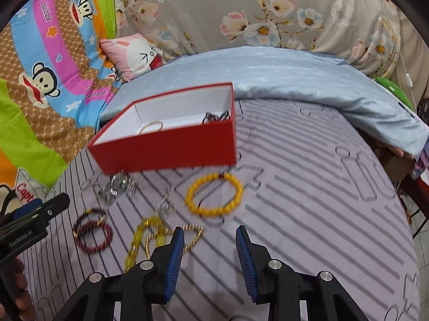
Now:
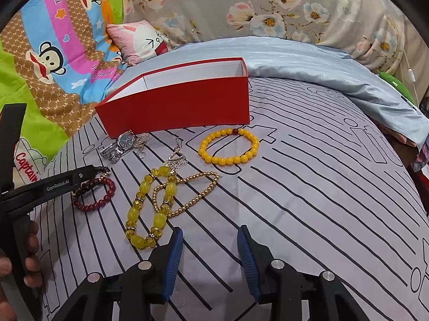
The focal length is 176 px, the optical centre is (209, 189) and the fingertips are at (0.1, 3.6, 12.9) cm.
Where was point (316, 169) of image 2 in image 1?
[298, 218]
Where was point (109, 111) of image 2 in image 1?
[101, 152]
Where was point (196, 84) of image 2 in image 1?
[183, 131]
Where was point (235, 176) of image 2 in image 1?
[218, 228]
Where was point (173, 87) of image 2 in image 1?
[162, 134]
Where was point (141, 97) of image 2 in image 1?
[131, 142]
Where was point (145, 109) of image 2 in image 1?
[134, 153]
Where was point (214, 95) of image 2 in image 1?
[200, 140]
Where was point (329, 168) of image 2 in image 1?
[312, 215]
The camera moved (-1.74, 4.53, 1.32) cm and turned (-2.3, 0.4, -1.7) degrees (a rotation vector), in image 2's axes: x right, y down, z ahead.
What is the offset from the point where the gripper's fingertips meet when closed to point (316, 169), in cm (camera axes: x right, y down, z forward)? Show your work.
Same point in image 1: (298, 218)
Lens distortion: too large to triangulate
Estimated depth ≈ 15.0 cm
Right of the camera ≈ 10.7 cm
Down from the camera ≈ -1.9 cm
From the fingertips = (right, down, depth) - fingertips = (10.7, -1.9, 15.0) - (0.1, 3.6, 12.9) = (10.6, -5.5, 2.1) cm
Between the fingers? no
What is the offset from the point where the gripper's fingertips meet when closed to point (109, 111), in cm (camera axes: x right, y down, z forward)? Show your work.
Same point in image 1: (101, 152)
Lens distortion: too large to triangulate
Estimated depth ≈ 21.1 cm
Right of the camera ≈ -14.9 cm
Down from the camera ≈ -11.6 cm
From the fingertips = (right, down, depth) - fingertips = (-14.9, -11.6, 21.1) - (0.1, 3.6, 12.9) = (-15.0, -15.2, 8.2) cm
Between the fingers? no
